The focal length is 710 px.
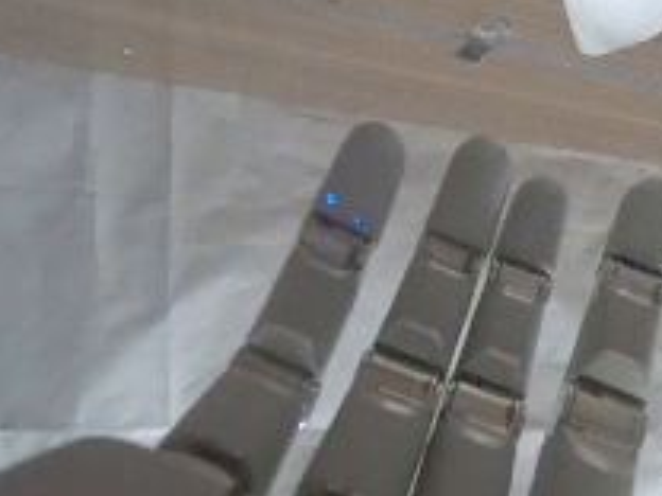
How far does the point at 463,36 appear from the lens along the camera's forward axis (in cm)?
38.0

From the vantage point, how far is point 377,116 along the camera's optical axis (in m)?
0.627

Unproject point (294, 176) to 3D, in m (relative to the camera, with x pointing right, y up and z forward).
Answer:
(-0.024, 0.050, 0.618)

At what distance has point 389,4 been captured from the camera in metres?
0.351

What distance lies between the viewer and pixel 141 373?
0.590 m

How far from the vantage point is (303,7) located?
37.7 cm

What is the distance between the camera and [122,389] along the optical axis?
58.8 centimetres

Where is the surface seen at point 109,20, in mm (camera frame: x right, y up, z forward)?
(-115, 111, 459)

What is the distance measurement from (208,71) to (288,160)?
0.092 meters

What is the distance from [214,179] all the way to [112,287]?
0.357 ft

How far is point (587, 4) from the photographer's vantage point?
0.246 m

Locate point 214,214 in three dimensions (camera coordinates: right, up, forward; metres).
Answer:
(-0.084, 0.020, 0.606)

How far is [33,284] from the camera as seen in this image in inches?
23.22

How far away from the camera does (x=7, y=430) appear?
1.908ft
